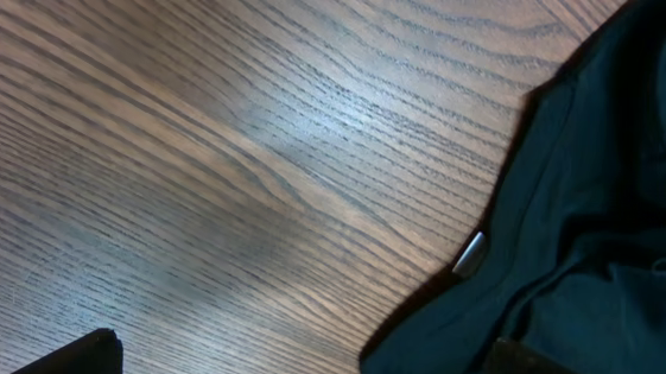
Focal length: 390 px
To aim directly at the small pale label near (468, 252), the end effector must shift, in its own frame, down.
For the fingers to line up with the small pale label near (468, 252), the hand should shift 0.087 m to the right.
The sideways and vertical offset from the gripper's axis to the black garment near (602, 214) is 0.166 m to the right and 0.022 m down.
